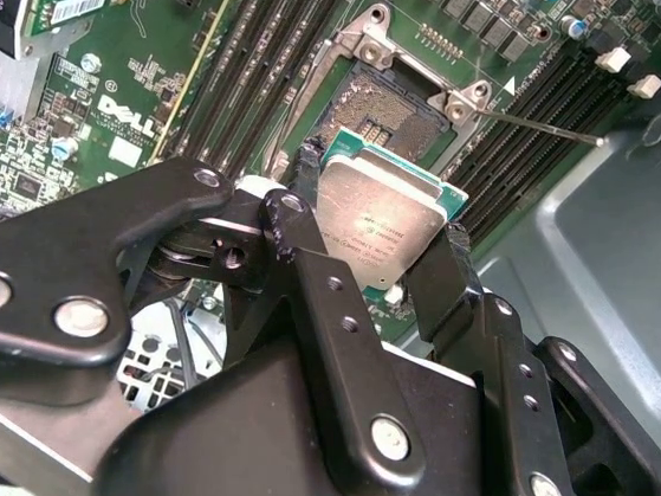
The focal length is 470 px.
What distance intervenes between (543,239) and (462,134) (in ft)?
0.21

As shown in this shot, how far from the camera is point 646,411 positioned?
147 mm

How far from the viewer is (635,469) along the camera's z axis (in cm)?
9.0

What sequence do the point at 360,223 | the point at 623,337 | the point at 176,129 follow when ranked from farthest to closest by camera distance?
the point at 176,129, the point at 623,337, the point at 360,223

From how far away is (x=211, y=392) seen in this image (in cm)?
6.5

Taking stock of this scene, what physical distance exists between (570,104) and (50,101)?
235mm

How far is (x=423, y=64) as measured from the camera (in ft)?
0.64

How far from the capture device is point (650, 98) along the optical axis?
20.2 cm

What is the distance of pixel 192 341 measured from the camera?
0.32 m

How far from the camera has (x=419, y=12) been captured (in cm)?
18.6

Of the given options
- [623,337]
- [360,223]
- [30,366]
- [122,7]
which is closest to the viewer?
[30,366]

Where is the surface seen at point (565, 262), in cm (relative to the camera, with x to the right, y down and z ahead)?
(10.5, 0.6, 20.6)

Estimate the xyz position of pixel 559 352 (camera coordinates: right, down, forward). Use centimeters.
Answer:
(5.6, 2.5, 11.2)

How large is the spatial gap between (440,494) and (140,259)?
0.215 ft

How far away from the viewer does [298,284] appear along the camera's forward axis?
0.278 feet

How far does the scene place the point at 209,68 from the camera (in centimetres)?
19.9

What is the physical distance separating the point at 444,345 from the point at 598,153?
5.99 inches

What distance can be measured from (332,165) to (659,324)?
12.7 cm

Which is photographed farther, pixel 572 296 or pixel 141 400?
pixel 141 400

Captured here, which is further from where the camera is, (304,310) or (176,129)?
(176,129)

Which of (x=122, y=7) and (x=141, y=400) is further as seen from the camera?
(x=141, y=400)

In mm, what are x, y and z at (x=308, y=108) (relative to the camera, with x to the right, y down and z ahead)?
(-10, -63, 209)

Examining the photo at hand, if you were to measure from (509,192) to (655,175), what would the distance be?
2.48 inches
